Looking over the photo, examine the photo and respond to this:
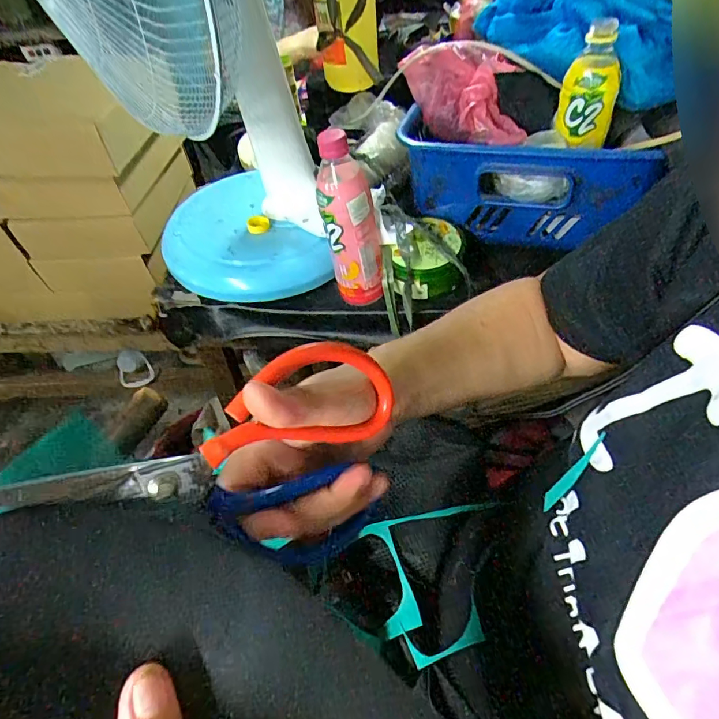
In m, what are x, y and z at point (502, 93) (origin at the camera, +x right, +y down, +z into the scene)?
(0.165, -0.306, 0.524)

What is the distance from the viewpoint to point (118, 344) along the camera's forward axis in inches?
38.36

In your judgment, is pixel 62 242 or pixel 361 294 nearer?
pixel 361 294

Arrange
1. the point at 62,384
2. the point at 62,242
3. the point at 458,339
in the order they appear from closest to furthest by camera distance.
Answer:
the point at 458,339 < the point at 62,242 < the point at 62,384

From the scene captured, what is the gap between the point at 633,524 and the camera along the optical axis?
0.214 metres

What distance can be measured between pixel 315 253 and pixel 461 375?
0.349 metres

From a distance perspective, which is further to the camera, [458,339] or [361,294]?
[361,294]

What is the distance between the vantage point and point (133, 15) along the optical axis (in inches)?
13.63

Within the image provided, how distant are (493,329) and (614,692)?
217mm

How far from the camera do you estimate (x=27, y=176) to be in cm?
66.5

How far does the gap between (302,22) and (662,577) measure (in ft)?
5.810

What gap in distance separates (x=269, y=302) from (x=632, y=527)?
1.612 feet

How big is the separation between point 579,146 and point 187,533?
54.8 centimetres

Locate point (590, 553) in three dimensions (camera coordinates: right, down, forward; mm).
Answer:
(118, 98, 234)

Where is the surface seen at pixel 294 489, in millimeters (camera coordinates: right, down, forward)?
(-33, 65, 235)

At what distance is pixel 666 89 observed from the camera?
48.7cm

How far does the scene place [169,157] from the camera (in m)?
0.890

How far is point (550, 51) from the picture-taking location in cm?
54.5

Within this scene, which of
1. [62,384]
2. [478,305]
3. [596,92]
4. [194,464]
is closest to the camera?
[194,464]

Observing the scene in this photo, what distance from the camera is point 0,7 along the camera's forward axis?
1.580 meters

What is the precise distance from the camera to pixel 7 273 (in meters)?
0.829

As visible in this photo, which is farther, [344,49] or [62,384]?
[62,384]

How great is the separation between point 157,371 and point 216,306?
596 mm
